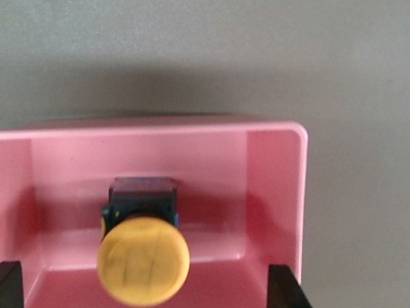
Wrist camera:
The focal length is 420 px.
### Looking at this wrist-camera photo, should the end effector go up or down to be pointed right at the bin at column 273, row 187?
up

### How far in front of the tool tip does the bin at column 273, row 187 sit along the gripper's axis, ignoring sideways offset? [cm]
6 centimetres

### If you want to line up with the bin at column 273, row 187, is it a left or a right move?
right

